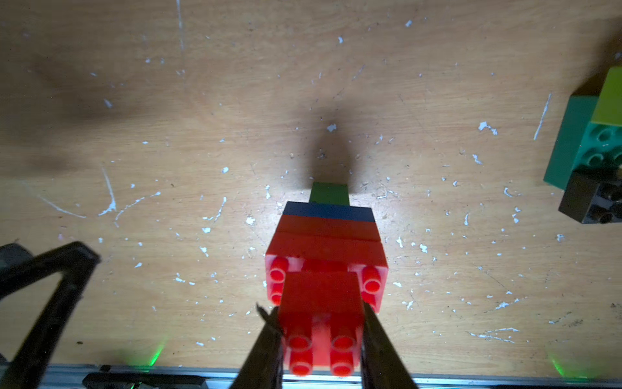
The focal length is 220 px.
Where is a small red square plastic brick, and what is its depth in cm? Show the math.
Position in the image: (320, 311)
Edges: (280, 324), (362, 324)
Size in pixels = 362 - 280 = 82 px
Physical size ≈ 2.9 cm
Depth = focal length · physical size / size in pixels = 220 · 2.9 / 82 = 7.8 cm
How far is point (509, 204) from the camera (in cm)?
19.2
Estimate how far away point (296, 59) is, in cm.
16.1
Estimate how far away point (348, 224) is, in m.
0.135
